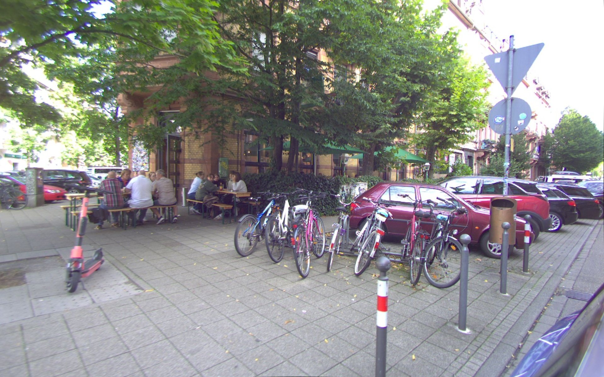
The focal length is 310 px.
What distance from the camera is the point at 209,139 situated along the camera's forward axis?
10344 mm

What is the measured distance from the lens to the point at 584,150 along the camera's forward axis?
50.3 metres

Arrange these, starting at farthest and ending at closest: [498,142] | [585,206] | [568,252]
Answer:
[498,142] → [585,206] → [568,252]

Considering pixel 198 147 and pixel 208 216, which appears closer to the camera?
pixel 208 216

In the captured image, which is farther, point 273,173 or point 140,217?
point 273,173

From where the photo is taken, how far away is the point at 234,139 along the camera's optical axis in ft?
41.4

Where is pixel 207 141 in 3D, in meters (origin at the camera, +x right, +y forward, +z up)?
(-3.48, 11.97, 1.60)

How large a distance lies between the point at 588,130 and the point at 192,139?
60.8 m

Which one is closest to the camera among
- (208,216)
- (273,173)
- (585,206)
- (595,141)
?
(208,216)

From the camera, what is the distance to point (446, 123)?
53.3 feet

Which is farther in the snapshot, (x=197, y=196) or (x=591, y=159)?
(x=591, y=159)

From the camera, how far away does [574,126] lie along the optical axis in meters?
49.9

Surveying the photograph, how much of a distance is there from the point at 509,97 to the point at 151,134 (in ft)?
25.9

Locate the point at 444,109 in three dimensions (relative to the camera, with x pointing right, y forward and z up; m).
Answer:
(7.59, 16.15, 3.75)

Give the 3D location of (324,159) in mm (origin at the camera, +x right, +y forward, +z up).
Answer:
(1404, 16449, 1292)

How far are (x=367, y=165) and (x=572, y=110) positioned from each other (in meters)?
56.2

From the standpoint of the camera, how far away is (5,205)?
444 inches

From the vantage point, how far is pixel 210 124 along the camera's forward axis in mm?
9854

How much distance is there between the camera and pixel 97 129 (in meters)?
31.8

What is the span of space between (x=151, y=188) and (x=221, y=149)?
477cm

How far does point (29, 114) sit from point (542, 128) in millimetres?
71748

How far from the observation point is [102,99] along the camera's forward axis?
22.2ft

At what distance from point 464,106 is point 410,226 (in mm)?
13835
